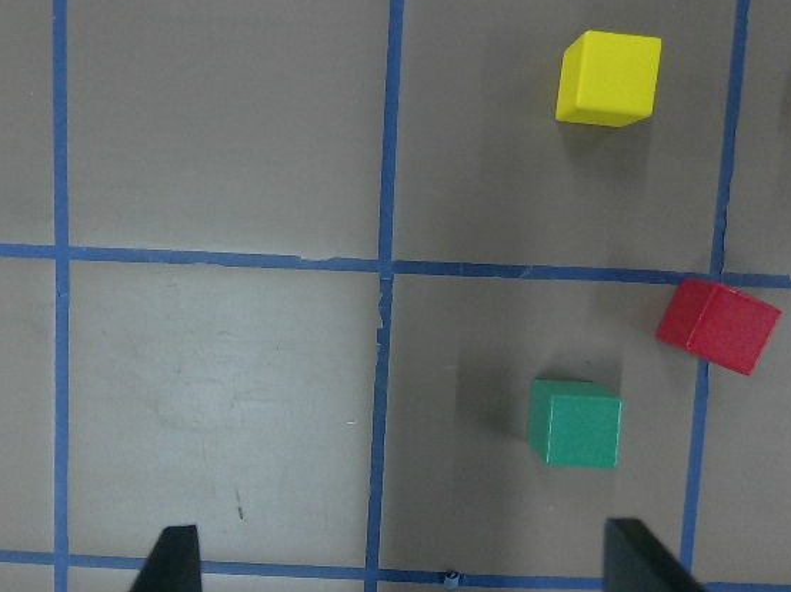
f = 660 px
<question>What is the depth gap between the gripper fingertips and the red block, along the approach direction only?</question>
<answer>28.6 centimeters.</answer>
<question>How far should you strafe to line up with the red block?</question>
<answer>Right 23.2 centimeters.</answer>
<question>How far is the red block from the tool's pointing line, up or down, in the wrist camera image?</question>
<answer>Up 1.1 centimeters.</answer>
